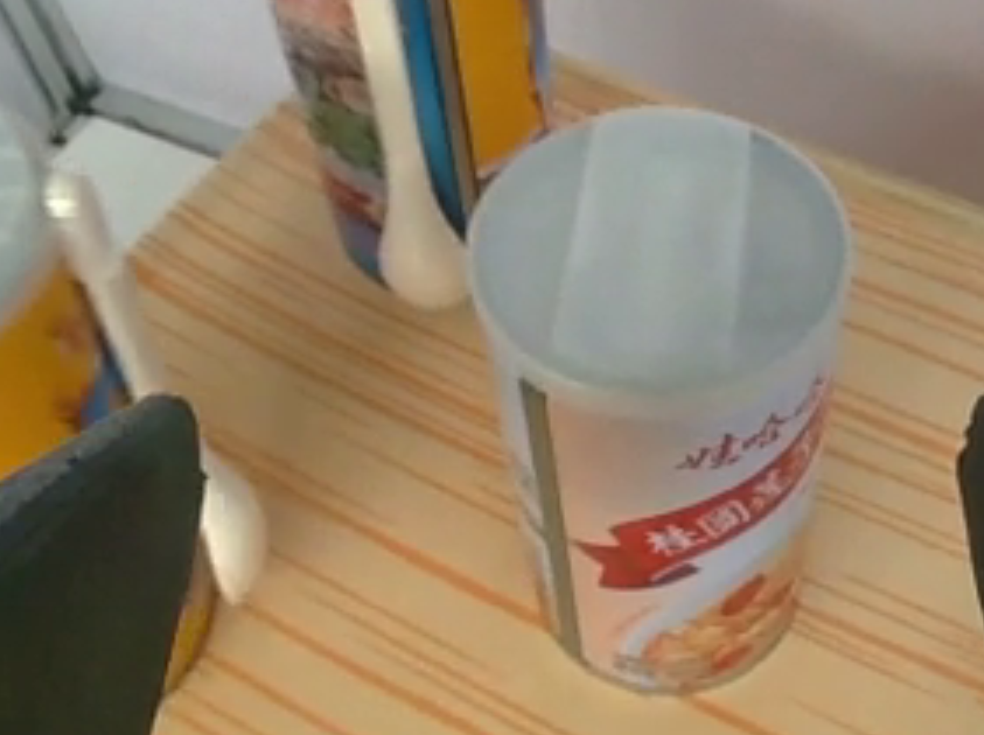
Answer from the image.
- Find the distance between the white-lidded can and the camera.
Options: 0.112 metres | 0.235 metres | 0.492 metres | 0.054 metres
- 0.235 metres
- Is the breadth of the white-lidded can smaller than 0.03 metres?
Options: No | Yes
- No
